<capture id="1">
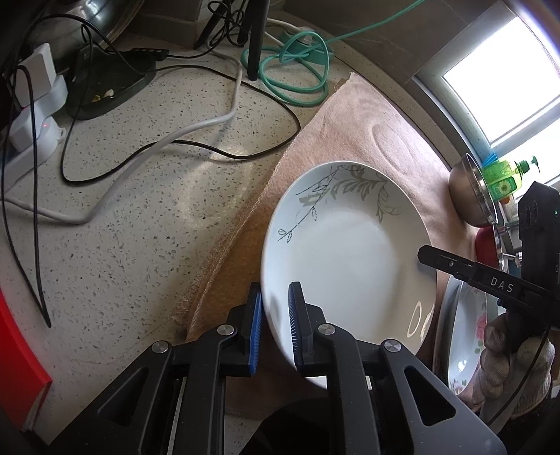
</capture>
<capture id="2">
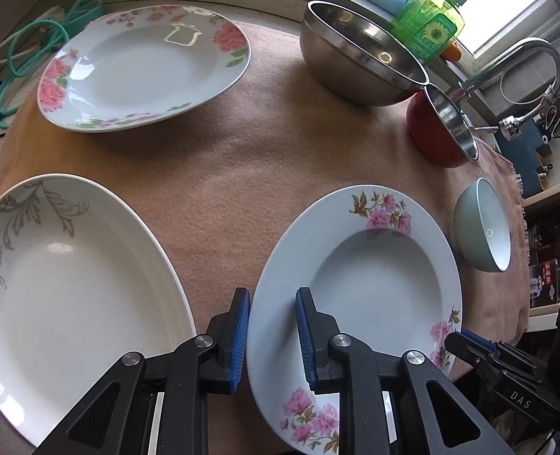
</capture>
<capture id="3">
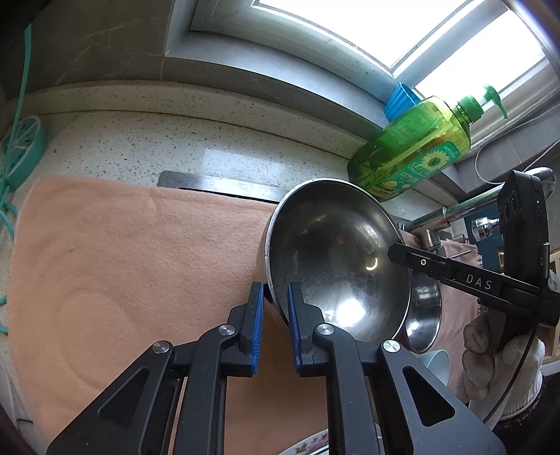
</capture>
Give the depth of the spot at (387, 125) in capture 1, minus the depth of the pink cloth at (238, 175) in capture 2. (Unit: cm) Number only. 10.9
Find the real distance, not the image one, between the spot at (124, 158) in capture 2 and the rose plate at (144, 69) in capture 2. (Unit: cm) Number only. 9.7
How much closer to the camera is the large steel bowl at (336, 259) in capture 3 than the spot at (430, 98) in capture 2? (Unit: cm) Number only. 5.0
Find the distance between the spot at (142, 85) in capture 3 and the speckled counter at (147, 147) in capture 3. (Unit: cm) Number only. 8.7
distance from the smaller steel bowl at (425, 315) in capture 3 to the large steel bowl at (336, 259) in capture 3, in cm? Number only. 17.4
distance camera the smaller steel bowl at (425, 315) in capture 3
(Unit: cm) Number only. 22.1
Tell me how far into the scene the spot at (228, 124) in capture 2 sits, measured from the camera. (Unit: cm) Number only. 16.5
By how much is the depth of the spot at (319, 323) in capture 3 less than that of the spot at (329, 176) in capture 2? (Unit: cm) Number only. 10.1
